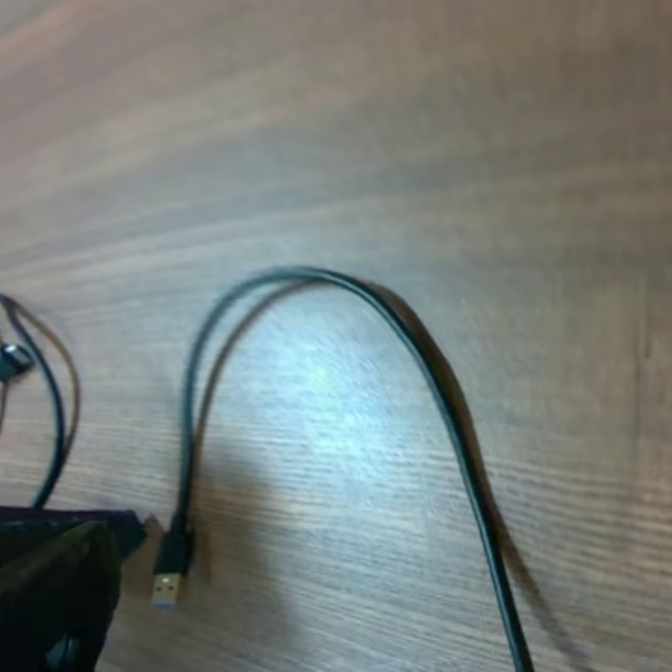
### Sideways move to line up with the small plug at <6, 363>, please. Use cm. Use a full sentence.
The left-right offset of the small plug at <6, 363> with respect to the end effector is 26.9 centimeters to the left.

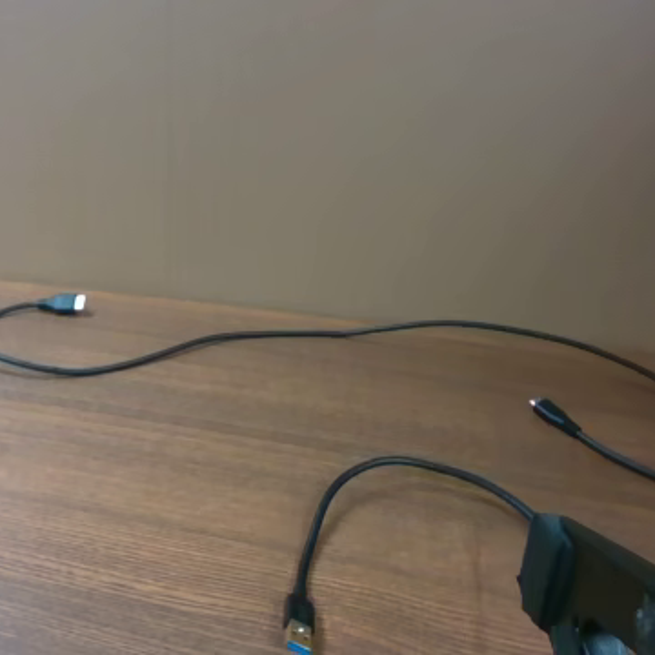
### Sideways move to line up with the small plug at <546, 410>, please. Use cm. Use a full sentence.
The left-right offset of the small plug at <546, 410> with respect to the end effector is 23.2 centimeters to the right.

